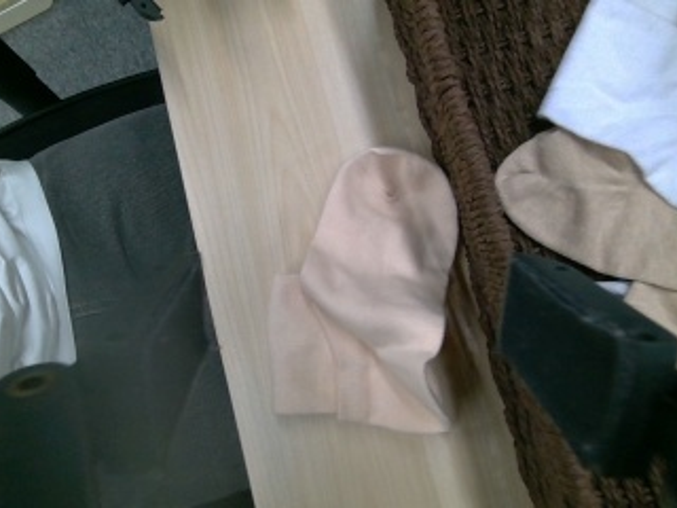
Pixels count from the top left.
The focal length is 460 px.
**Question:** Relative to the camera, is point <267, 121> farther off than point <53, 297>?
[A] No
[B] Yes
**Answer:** [A]

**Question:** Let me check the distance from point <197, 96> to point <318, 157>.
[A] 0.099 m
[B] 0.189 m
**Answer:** [A]

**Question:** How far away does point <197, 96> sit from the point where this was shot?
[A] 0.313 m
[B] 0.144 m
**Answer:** [A]

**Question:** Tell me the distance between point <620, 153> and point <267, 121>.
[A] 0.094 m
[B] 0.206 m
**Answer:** [B]

